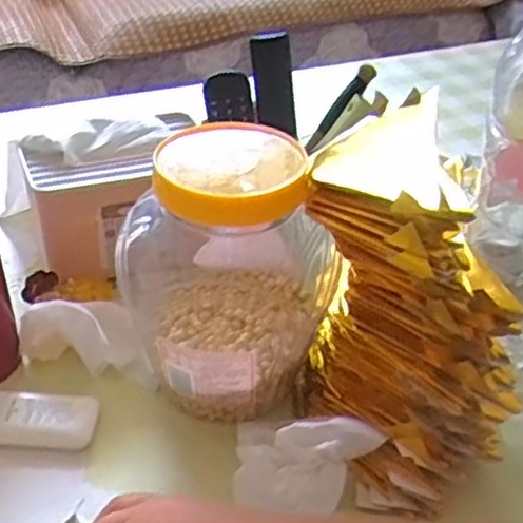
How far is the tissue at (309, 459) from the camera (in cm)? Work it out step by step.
Opposite edges: (237, 441), (385, 441)
True size ≈ 9.4 cm
Size in the image = 385 − 237 = 148 px
Focal length ≈ 740 px
Depth = focal length × true size / size in the image = 740 × 9.4 / 148 = 47.0 cm
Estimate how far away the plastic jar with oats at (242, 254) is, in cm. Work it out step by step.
Opposite edges: (229, 122), (229, 423)
True size ≈ 20.8 cm
Size in the image = 423 − 122 = 301 px
Depth = focal length × true size / size in the image = 740 × 20.8 / 301 = 51.1 cm
